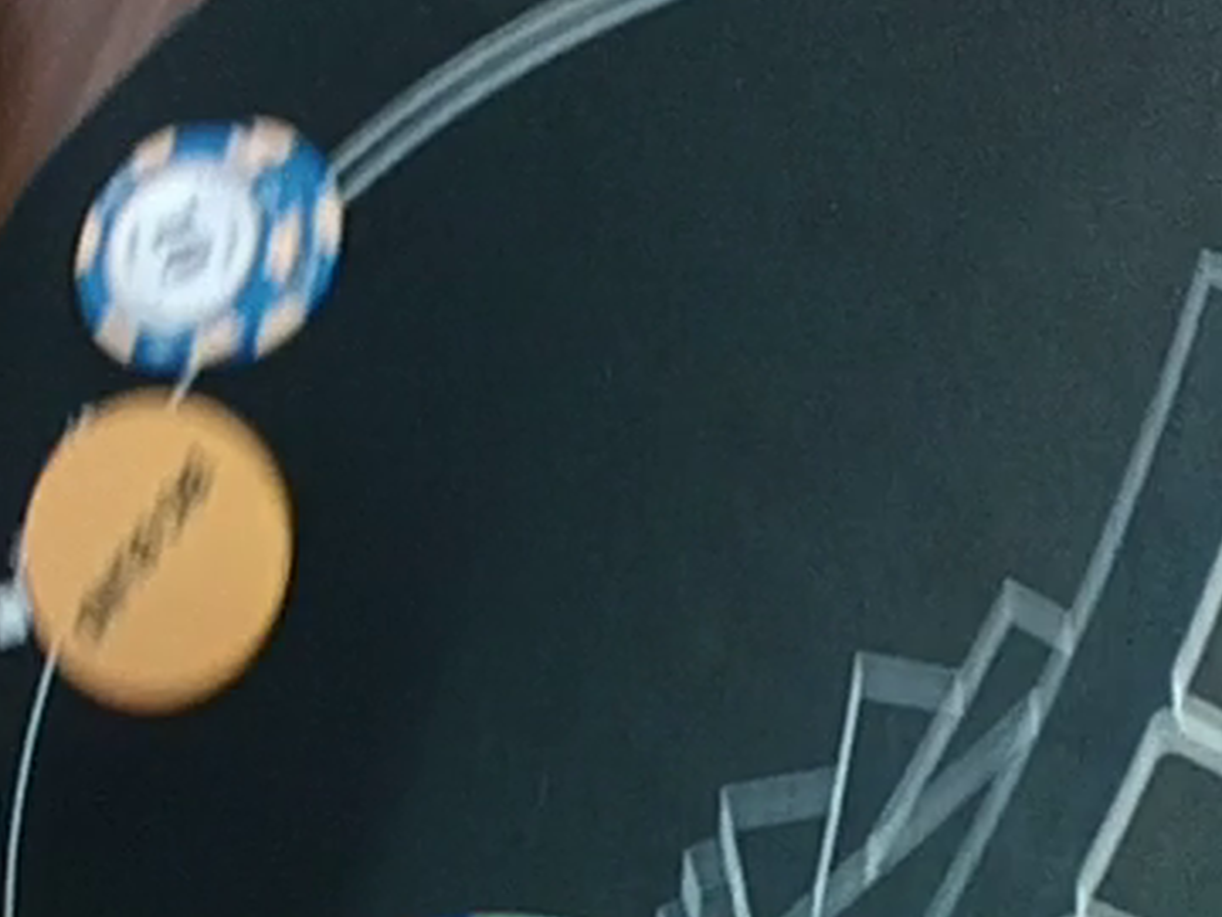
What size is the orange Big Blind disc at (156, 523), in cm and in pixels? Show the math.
Real span ≈ 5.3 cm
Opposite edges: (156, 392), (156, 711)
Apparent span = 711 − 392 = 319 px
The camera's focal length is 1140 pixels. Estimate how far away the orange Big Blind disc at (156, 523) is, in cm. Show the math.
Distance = focal length × real span ÷ apparent span = 1140 × 5.3 ÷ 319 = 18.9 cm
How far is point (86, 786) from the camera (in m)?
0.183
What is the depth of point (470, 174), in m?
0.182
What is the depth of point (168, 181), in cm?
18.3
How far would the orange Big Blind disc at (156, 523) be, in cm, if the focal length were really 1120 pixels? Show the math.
Distance = focal length × real span ÷ apparent span = 1120 × 5.3 ÷ 319 = 18.6 cm
